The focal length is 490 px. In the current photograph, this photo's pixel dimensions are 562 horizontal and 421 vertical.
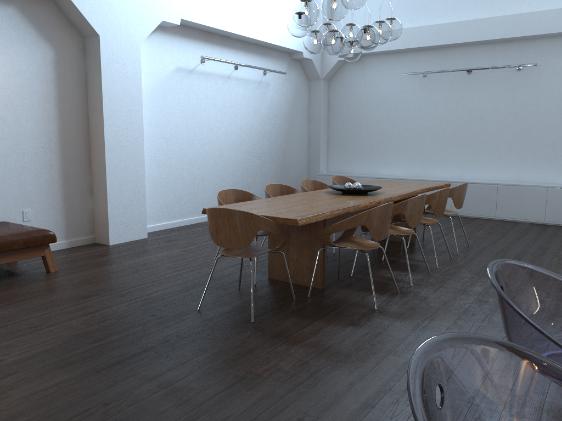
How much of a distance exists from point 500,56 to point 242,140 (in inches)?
183

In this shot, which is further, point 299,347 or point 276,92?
point 276,92

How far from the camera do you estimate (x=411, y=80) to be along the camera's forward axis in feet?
30.2

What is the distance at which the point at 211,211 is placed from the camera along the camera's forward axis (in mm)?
3704

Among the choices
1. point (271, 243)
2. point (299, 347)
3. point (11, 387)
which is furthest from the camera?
point (271, 243)

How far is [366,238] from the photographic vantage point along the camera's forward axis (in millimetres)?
6659

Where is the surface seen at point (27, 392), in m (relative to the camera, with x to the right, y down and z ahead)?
(-1.34, 0.97, 2.58)

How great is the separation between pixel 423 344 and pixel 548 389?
0.94 ft

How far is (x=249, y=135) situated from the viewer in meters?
8.70

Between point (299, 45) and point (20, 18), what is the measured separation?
5170 mm

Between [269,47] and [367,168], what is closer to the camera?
[269,47]

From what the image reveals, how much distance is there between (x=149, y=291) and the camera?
14.1ft

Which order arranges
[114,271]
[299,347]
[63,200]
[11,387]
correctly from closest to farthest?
[11,387]
[299,347]
[114,271]
[63,200]

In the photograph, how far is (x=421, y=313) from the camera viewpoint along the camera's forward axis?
3795 millimetres

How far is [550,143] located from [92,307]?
7.49 m

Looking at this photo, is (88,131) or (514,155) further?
(514,155)

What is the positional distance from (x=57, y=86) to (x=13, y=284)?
8.09 ft

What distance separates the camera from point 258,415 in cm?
238

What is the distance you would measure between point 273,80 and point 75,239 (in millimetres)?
4796

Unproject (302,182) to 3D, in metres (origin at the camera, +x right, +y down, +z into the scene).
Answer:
(0.26, -0.35, 6.10)

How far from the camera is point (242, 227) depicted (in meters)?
3.59

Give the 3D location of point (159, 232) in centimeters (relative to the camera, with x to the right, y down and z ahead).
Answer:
(-174, 32, 698)

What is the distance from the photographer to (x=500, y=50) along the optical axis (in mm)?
8290
